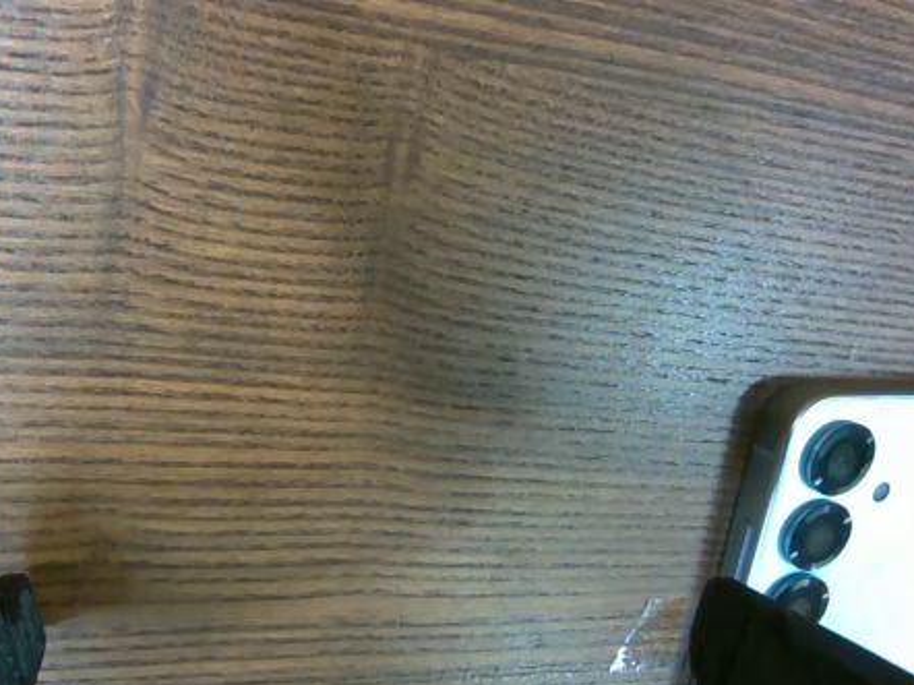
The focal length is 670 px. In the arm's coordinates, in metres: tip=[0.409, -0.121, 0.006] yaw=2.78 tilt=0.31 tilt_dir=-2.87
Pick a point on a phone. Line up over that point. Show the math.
Phone: at (894, 468)
Going straight down, the gripper lands at: (345, 551)
Error right in the image: about 0.108 m
Error up in the image: about 0.006 m
Image right, in the arm's axes = (cos(yaw), sin(yaw)) = (cos(2.78), sin(2.78)) = (-0.935, 0.354)
Image up, in the arm's axes = (-sin(yaw), cos(yaw)) = (-0.354, -0.935)
Move = error right * image right + error up * image up = 0.108 * (-0.935, 0.354) + 0.006 * (-0.354, -0.935) = (-0.103, 0.033) m
Target = tip + move = (0.409, -0.121) + (-0.103, 0.033) = (0.306, -0.088) m
Length of the move = sqrt((-0.103)^2 + 0.033^2) = 0.108 m
Lined up before moving (within 0.02 m)? 0.108 >= 0.02, so no
